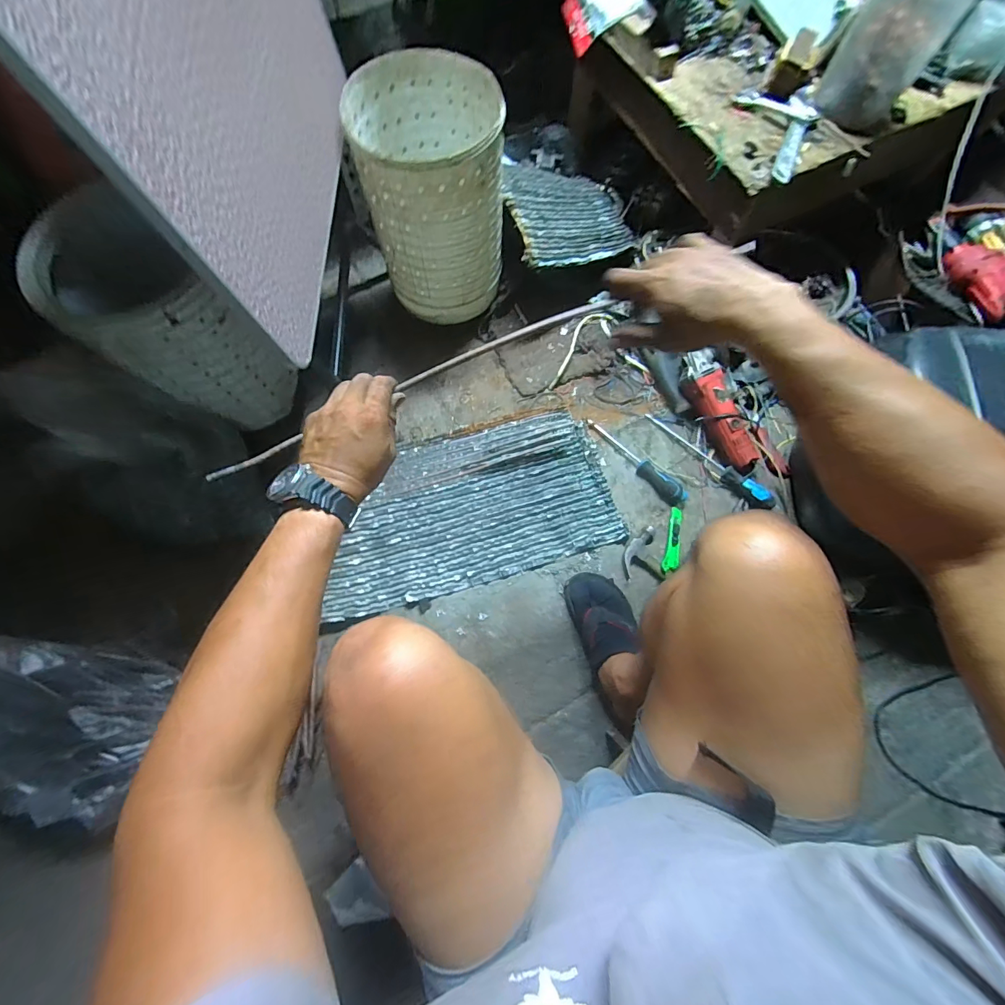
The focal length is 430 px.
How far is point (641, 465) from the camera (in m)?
0.874
